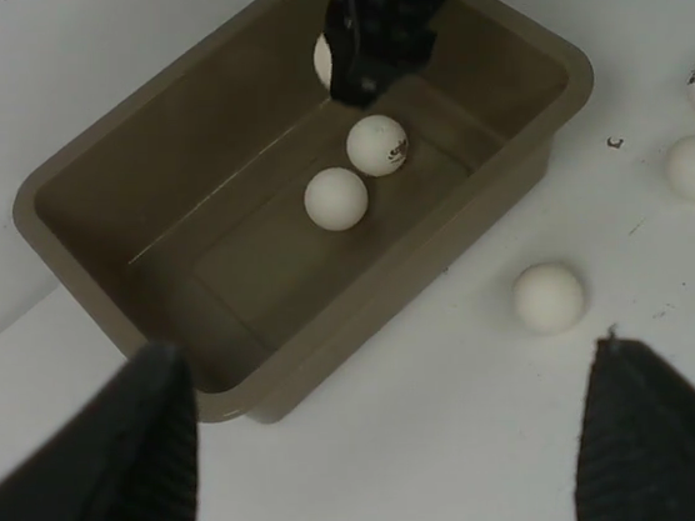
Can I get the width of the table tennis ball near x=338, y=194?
1.5 inches
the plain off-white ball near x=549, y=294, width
1.5 inches
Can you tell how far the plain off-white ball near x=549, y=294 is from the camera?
24.4 inches
